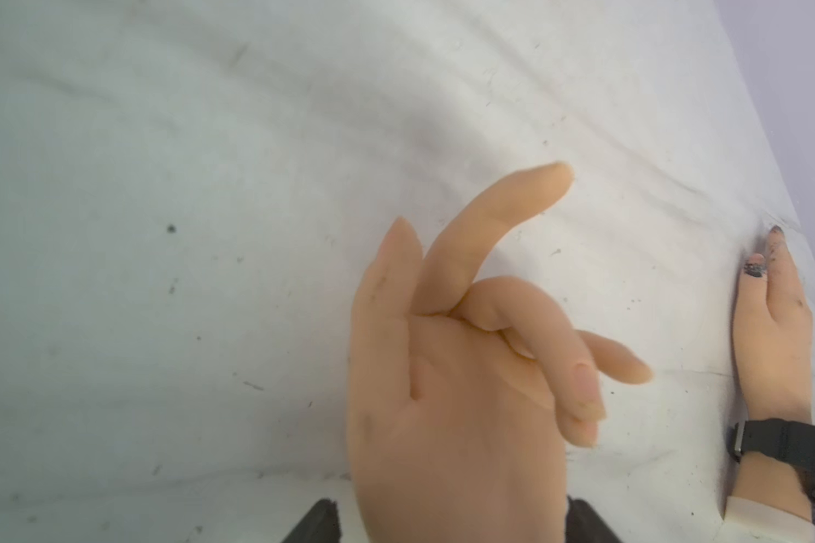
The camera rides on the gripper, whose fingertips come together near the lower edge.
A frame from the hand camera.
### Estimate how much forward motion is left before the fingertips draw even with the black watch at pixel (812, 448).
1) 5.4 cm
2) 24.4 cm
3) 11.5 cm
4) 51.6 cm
3

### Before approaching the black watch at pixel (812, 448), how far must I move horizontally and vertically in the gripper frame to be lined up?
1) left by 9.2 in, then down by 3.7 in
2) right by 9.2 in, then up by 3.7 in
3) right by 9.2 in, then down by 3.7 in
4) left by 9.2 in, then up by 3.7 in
3

